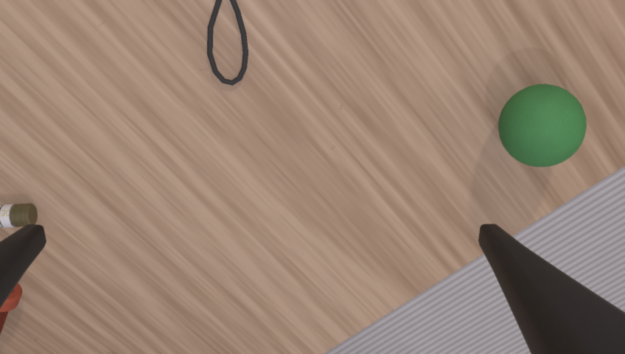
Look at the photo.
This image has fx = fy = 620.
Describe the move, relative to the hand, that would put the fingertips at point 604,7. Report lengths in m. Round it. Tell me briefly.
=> 0.19 m to the right, 0.01 m up and 0.25 m forward.
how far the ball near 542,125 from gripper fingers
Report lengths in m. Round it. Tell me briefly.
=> 0.25 m, roughly.
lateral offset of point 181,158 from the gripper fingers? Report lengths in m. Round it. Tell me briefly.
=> About 0.07 m to the left, I think.
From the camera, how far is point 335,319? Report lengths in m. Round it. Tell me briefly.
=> Roughly 0.48 m.
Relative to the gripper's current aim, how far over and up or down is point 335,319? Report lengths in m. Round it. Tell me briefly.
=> Roughly 0.03 m to the right and 0.22 m down.
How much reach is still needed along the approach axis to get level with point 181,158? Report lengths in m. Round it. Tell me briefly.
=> About 0.25 m.
